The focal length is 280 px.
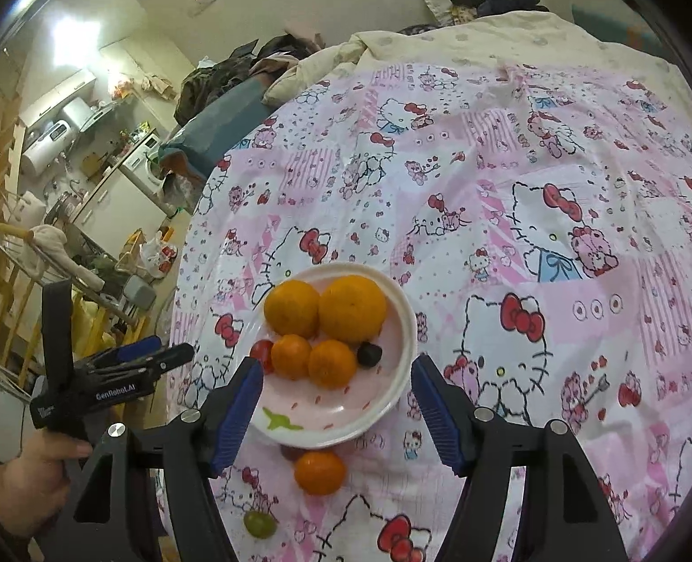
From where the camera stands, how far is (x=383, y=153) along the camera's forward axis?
37.8 cm

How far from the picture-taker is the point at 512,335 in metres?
0.195

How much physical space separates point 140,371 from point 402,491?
8.75 inches

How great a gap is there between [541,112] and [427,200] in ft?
0.816

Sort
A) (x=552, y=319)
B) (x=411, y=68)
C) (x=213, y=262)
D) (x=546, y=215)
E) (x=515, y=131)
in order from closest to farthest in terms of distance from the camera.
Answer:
(x=552, y=319), (x=546, y=215), (x=515, y=131), (x=213, y=262), (x=411, y=68)

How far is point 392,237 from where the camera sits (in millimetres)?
315

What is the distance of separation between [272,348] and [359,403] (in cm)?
10.0

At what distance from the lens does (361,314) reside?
237 mm

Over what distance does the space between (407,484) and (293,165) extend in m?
0.486

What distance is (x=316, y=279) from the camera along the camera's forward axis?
12.35 inches

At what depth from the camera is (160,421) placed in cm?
98.1

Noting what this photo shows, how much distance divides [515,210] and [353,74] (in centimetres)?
59.2

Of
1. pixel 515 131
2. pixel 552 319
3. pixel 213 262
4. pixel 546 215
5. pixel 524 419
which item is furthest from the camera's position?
pixel 213 262

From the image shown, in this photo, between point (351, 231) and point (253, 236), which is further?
point (253, 236)

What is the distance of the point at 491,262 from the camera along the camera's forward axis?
9.25 inches

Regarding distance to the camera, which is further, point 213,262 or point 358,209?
point 213,262

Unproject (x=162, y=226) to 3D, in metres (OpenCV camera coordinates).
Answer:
(-1.738, -0.538, 2.166)

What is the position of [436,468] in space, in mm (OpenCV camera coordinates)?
(72, 145, 170)

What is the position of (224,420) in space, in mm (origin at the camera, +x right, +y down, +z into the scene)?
(-36, 42, 70)

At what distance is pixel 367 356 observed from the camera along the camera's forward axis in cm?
24.2

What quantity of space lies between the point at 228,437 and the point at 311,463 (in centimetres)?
15.2

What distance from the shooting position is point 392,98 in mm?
471

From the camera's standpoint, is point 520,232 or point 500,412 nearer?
point 500,412
